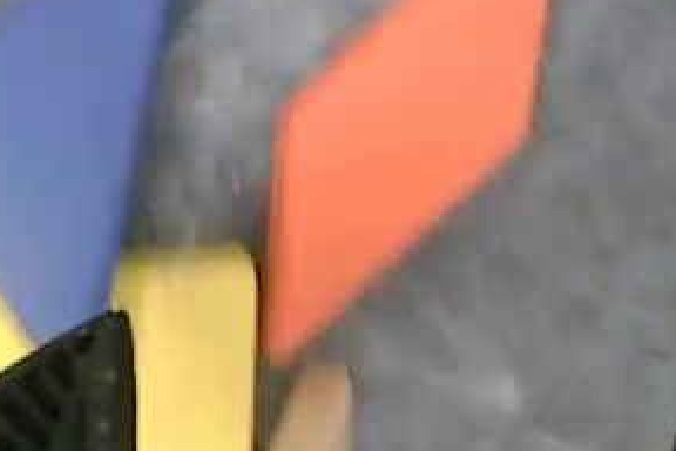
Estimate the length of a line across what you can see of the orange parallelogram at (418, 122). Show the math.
Physical size ≈ 2.8 cm
Edge pixels: (346, 44), (476, 186)
Size in pixels = sqrt((476 - 346)^2 + (186 - 44)^2) = 193 px
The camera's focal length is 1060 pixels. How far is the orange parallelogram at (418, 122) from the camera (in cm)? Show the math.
Distance from the camera = focal length * physical size / size in pixels = 1060 * 2.8 / 193 = 15.4 cm
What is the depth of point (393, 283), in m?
0.168
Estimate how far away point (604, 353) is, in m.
0.178
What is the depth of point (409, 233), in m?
0.155
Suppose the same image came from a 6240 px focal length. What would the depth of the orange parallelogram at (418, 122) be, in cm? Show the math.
Distance from the camera = focal length * physical size / size in pixels = 6240 * 2.8 / 193 = 90.5 cm
